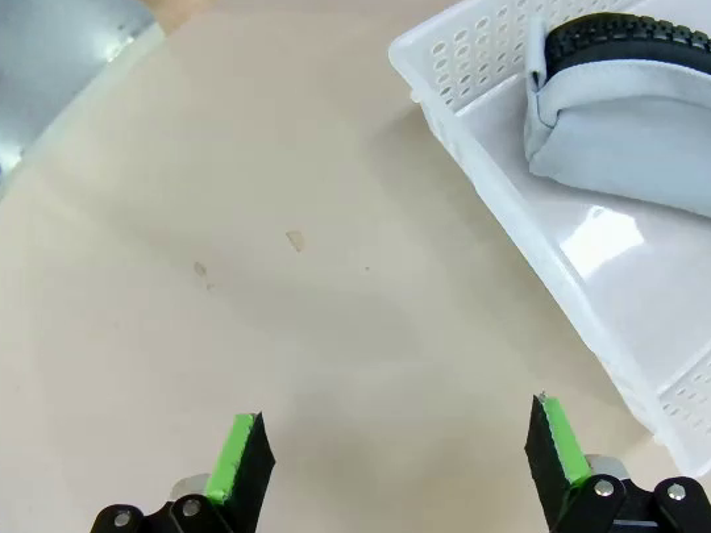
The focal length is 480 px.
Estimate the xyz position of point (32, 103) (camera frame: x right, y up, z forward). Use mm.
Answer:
(-1170, 595, 1381)

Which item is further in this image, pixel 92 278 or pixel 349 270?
pixel 92 278

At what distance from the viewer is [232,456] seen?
0.374ft

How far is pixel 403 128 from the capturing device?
0.259 meters

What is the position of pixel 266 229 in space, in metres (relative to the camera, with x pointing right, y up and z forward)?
(-0.050, 0.021, 0.266)

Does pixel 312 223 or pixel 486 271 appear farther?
pixel 312 223

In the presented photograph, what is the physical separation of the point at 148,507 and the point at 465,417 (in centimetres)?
20.3

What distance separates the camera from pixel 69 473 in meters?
0.270

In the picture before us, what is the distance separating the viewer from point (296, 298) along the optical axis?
25.6cm

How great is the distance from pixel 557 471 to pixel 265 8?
1.043ft

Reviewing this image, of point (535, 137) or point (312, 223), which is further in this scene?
point (312, 223)

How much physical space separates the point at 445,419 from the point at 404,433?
22mm

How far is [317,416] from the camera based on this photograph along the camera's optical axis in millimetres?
244

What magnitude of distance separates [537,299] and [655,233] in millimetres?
76

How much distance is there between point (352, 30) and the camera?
276mm

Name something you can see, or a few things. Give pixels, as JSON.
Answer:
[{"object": "basket", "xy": [485, 149]}]

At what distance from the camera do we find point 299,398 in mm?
248

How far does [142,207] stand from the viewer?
0.937 ft
